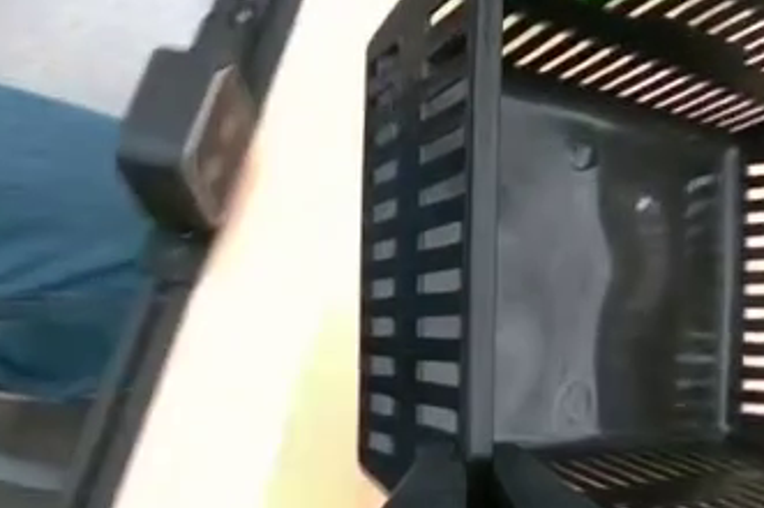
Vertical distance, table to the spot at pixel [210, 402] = 0.00 m.
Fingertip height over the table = 0.15 m.
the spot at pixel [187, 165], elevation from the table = 0.05 m.
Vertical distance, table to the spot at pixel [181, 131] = 0.05 m.
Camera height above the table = 0.26 m.
